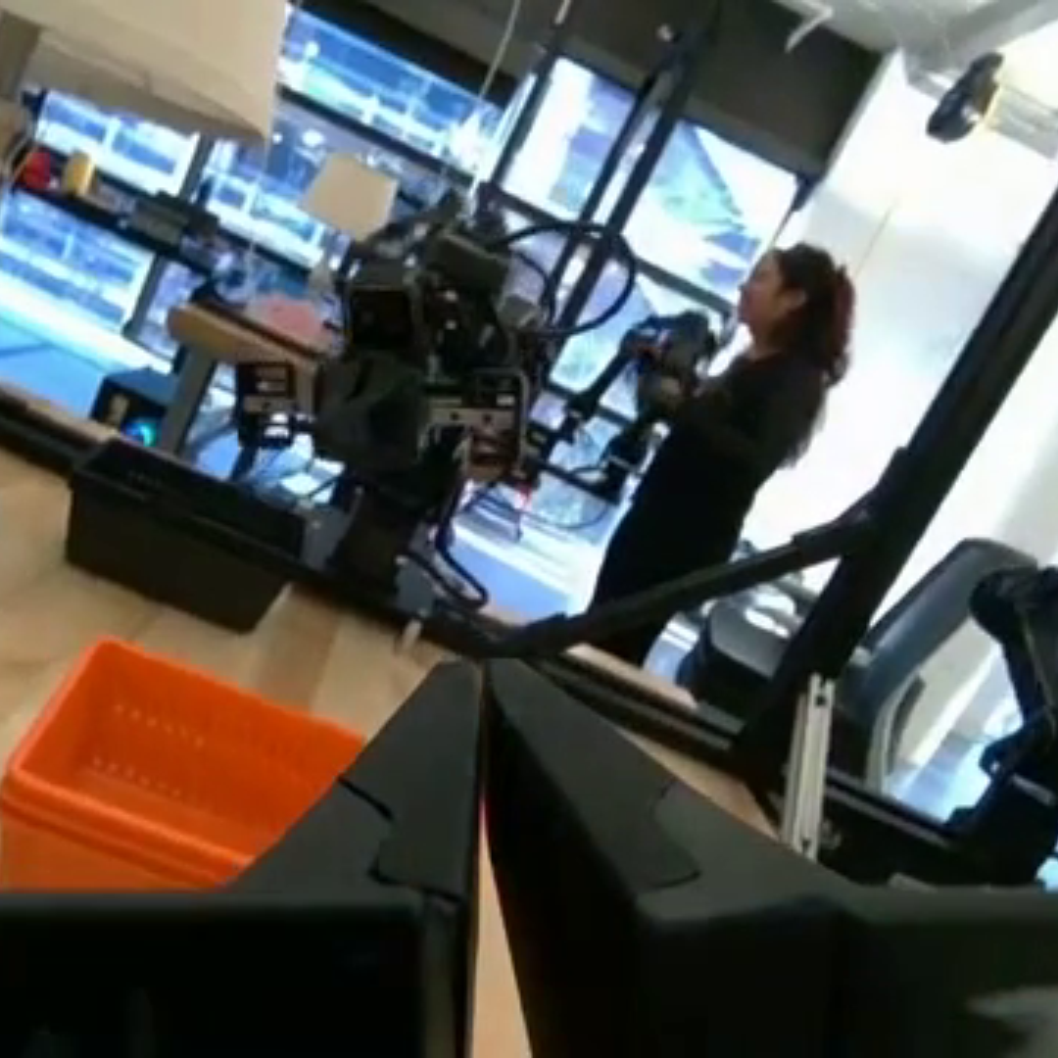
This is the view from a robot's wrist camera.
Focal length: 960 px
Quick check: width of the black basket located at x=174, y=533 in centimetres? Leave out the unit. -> 14.9
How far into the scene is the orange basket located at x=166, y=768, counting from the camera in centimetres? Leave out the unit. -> 38.8
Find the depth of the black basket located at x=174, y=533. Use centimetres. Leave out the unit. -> 60.9
